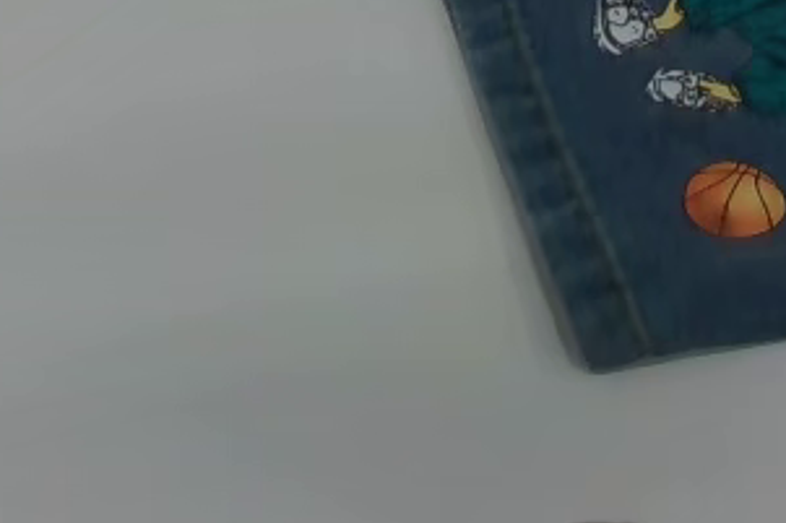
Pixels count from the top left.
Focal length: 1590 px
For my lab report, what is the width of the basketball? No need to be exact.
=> 24 mm.
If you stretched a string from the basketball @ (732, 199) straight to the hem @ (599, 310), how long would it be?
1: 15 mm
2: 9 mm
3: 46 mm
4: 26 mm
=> 3
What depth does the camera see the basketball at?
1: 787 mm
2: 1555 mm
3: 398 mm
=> 3
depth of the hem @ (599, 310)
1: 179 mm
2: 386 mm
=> 2
